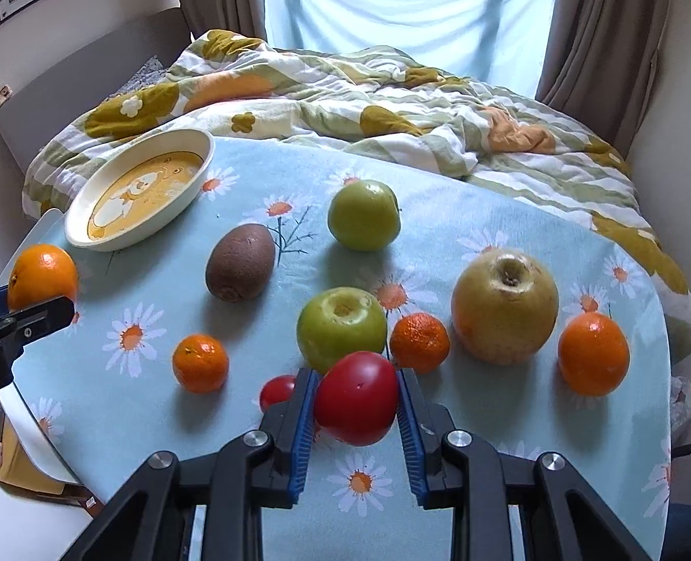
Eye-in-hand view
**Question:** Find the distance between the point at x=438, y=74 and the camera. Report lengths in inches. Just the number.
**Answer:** 37.1

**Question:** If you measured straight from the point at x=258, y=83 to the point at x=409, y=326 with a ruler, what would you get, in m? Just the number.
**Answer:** 0.917

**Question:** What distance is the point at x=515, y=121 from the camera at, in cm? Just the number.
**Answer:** 72.2

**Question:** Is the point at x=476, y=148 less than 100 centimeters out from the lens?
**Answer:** Yep

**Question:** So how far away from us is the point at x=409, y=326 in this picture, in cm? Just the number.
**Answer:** 17.9

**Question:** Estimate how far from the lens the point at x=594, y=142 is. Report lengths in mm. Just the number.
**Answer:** 720

